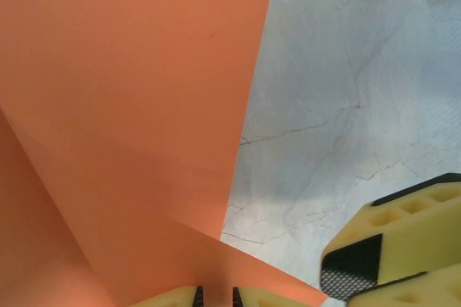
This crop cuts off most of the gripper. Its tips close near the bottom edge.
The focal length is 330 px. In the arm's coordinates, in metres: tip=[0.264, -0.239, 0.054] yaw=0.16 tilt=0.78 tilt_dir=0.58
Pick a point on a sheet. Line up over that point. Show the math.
Sheet: pixel (119, 100)
Spot straight below the gripper: (171, 276)
Offset right in the image ≈ -0.009 m
Offset up in the image ≈ 0.057 m
Image right, in the arm's axes = (cos(yaw), sin(yaw)) = (cos(0.16), sin(0.16)) = (0.987, 0.159)
Image up, in the arm's axes = (-sin(yaw), cos(yaw)) = (-0.159, 0.987)
Move = offset right · image right + offset up · image up = -0.009 · (0.987, 0.159) + 0.057 · (-0.159, 0.987) = (-0.018, 0.055) m
New position = tip + move = (0.264, -0.239) + (-0.018, 0.055) = (0.246, -0.184) m
Distance to move = √((-0.018)² + 0.055²) = 0.058 m
Lined up already (within 0.02 m)? 0.058 ≥ 0.02, so no
